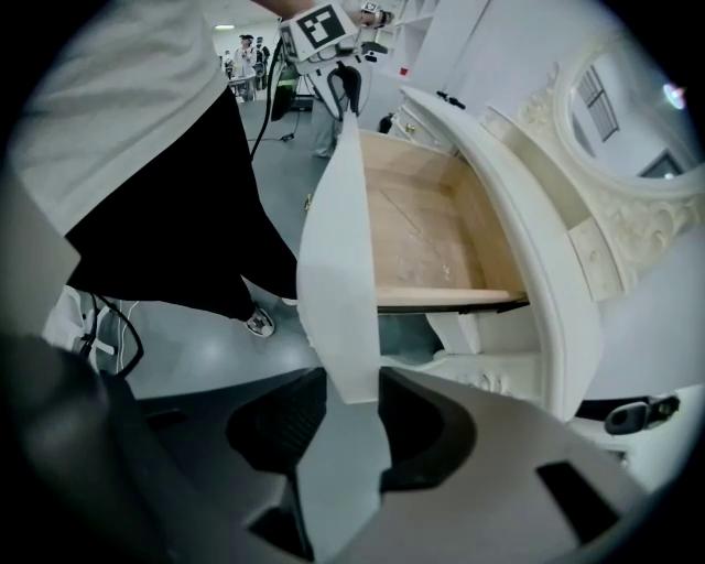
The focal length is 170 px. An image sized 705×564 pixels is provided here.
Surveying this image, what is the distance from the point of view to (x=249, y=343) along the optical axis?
717 mm

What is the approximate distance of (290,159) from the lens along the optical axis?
1140 mm

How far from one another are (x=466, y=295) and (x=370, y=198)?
23.0 cm

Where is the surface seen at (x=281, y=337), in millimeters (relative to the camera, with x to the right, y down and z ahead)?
(-364, 259, 753)

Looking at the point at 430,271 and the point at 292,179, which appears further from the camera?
the point at 292,179

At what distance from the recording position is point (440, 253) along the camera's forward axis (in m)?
0.27

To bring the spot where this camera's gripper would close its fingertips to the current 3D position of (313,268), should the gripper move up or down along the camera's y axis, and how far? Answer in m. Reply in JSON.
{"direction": "up", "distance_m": 0.063}

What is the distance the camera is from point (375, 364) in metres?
0.10

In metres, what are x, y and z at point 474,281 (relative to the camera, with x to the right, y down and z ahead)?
(0.215, -0.007, 0.263)

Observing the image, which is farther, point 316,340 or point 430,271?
point 430,271

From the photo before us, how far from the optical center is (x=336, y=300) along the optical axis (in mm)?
96

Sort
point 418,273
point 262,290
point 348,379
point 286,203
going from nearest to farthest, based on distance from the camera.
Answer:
point 348,379, point 418,273, point 262,290, point 286,203

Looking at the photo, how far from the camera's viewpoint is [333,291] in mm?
96

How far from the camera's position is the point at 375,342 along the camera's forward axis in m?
0.10

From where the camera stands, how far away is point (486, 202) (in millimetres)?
253

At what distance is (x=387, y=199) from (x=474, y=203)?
0.622 ft

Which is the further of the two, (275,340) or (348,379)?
(275,340)

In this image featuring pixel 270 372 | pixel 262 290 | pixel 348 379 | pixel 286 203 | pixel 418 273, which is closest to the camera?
pixel 348 379

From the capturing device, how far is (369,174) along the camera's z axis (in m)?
0.30

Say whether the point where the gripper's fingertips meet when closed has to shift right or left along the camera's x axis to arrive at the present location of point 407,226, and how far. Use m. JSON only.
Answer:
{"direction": "right", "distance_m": 0.098}

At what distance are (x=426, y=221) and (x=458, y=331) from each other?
209mm

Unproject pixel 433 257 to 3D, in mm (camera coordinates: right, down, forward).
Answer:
(133, -48, 265)

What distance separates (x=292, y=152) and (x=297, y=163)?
0.19m

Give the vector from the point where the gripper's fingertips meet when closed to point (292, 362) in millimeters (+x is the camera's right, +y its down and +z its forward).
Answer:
(-296, 323, 619)

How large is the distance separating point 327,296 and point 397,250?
19.1 centimetres

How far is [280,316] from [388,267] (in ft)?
2.33

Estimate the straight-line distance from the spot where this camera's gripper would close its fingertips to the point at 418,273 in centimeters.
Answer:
19.1
